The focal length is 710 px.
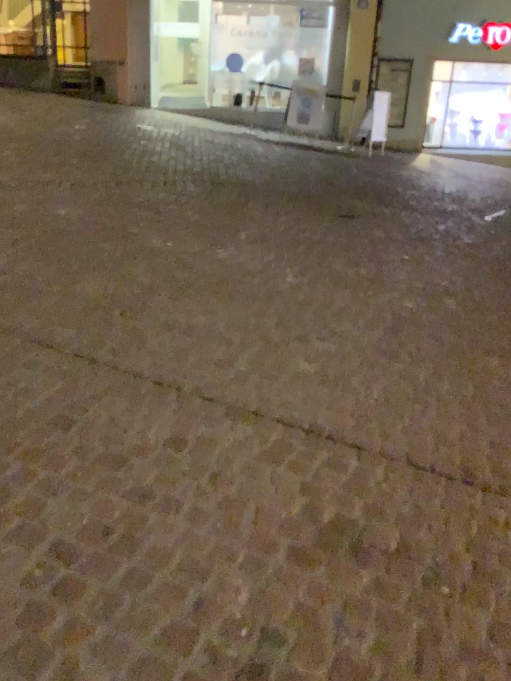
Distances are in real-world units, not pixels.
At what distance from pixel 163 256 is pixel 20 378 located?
1964mm

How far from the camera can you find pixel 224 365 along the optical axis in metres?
3.09

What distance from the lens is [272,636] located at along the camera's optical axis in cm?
168

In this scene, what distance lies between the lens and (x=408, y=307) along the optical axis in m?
4.25

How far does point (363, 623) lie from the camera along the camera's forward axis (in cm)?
176

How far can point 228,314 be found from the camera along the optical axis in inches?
146

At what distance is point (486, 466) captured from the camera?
2.58 m

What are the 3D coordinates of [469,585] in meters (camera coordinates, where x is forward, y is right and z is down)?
(1.94, 0.58, 0.66)

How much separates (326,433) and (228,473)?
1.64 ft

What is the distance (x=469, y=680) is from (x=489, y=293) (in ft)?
11.3

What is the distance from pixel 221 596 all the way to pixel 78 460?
2.36 ft

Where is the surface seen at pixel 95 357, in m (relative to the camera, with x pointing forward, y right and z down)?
(2.97, -0.67, 0.07)

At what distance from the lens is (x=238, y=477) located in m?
2.29

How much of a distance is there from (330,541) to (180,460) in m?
0.58

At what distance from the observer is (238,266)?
4545mm

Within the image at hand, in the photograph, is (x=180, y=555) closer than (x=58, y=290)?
Yes

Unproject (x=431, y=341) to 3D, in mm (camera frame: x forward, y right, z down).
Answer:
(3749, 919, 3)

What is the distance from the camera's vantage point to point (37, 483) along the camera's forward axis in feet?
6.92

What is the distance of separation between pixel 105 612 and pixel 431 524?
1.03 m
